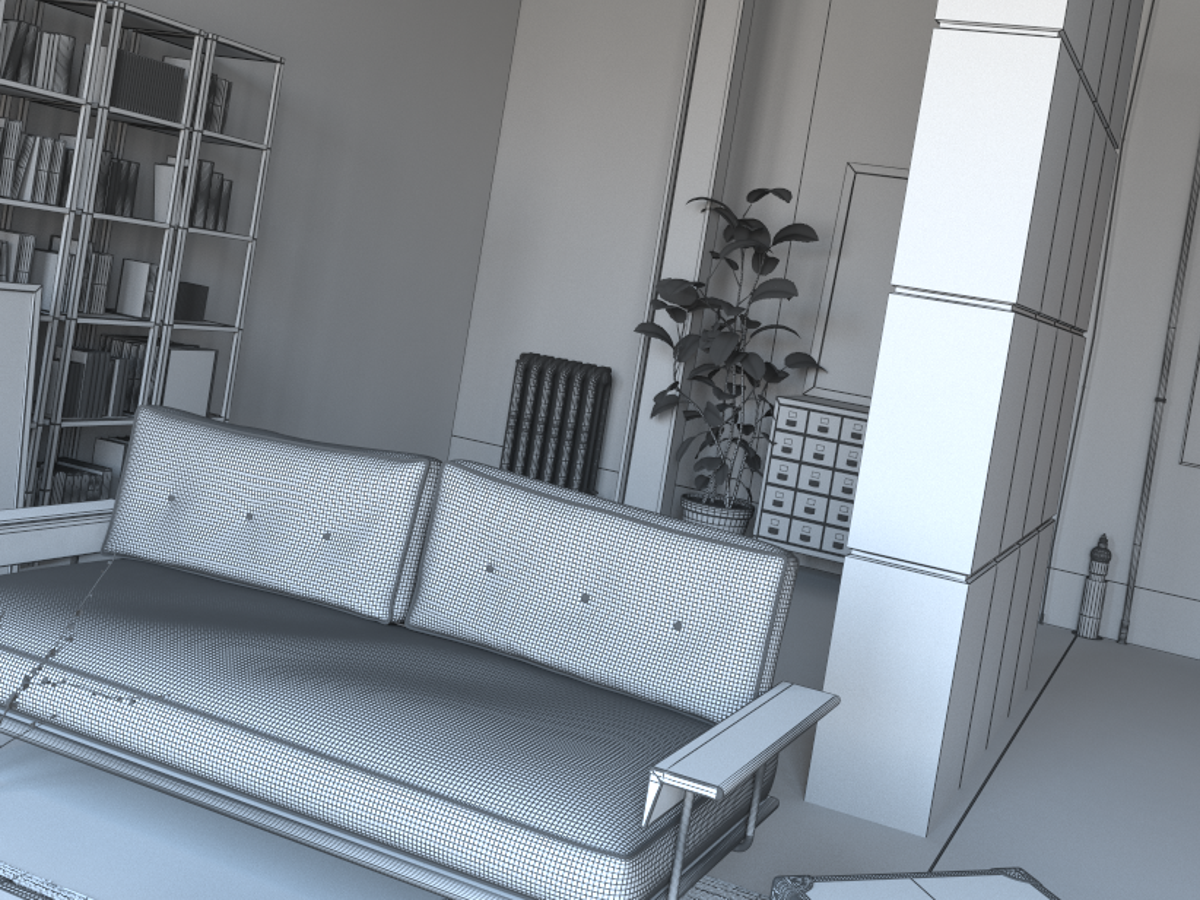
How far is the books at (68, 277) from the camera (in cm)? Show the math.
Edges: (73, 239), (63, 313)
Physical span ≈ 31.1 cm
Span in pixels = √((73 − 63)² + (313 − 239)²) = 75 px
Focal length ≈ 1290 px
Depth = focal length × physical span / span in pixels = 1290 × 31.1 / 75 = 534.9 cm
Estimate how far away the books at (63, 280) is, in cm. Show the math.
Edges: (61, 250), (61, 313)
Physical span ≈ 25.8 cm
Span in pixels = 313 − 250 = 63 px
Depth = focal length × physical span / span in pixels = 1290 × 25.8 / 63 = 528.3 cm
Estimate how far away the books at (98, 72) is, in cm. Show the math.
Edges: (102, 44), (92, 102)
Physical span ≈ 23.4 cm
Span in pixels = √((102 − 92)² + (102 − 44)²) = 59 px
Depth = focal length × physical span / span in pixels = 1290 × 23.4 / 59 = 511.6 cm
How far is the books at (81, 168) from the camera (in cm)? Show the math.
Edges: (80, 139), (75, 209)
Physical span ≈ 29.0 cm
Span in pixels = √((80 − 75)² + (209 − 139)²) = 70 px
Depth = focal length × physical span / span in pixels = 1290 × 29.0 / 70 = 534.4 cm
